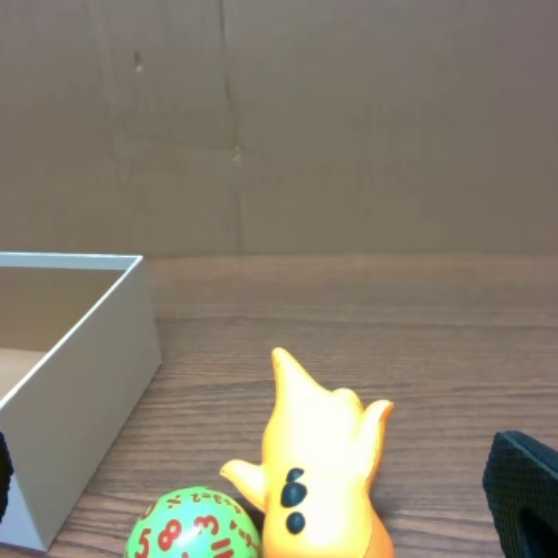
Along the tool's pointing axis, how far past the tip is the yellow toy?
A: 0.049 m
B: 0.103 m
B
Along the tool's pointing axis, how far past the tip is the green numbered ball?
A: 0.031 m
B: 0.136 m
C: 0.083 m
D: 0.050 m
C
How far vertically does the yellow toy sit from the gripper's forward line, in the gripper's own frame?
A: up 0.117 m
B: down 0.117 m
B
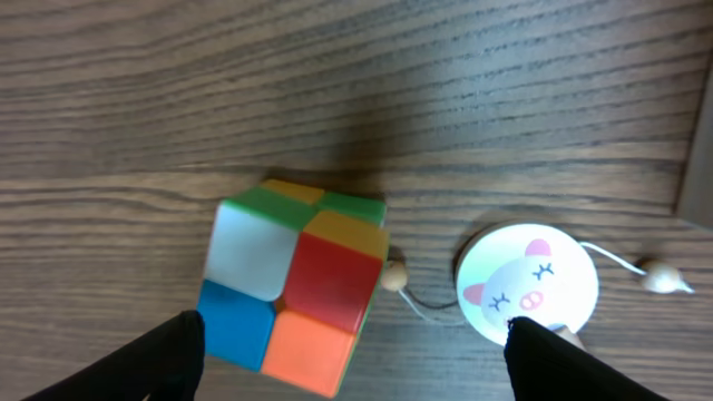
Along the tool's pointing axis, how far past the tip is the multicolour cube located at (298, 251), in metres?
0.013 m
How far vertically does the multicolour cube sit from the gripper's forward line, in the gripper's own frame, in metres?
Up 0.016 m
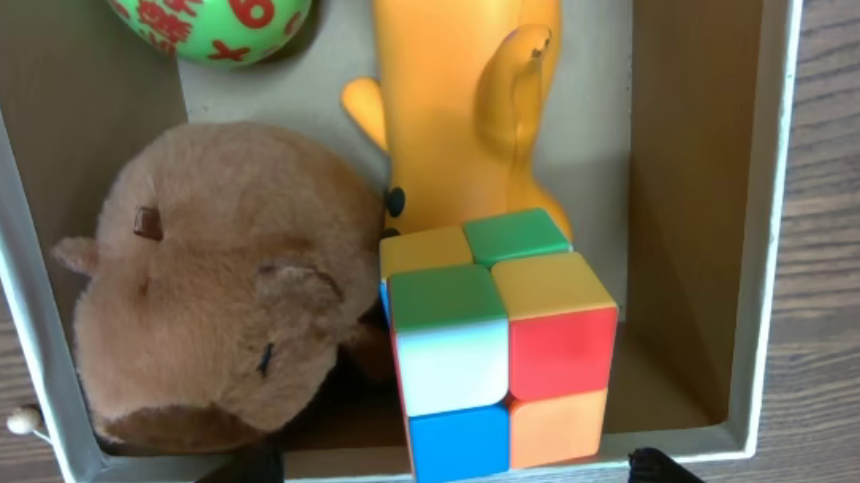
Along the tool's pointing axis, how far past the tip is the brown plush?
A: 0.085 m
B: 0.124 m
C: 0.058 m
D: 0.040 m
D
How far vertically does the multicolour cube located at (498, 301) sit from the gripper's forward line, in the gripper's own frame, in metres?
Up 0.019 m
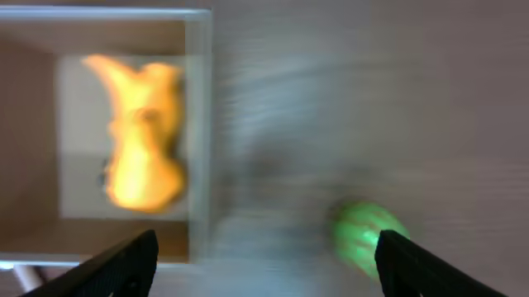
Along the tool's pointing axis, how far past the tip is the yellow toy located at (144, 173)?
A: 0.136 m
B: 0.076 m
A
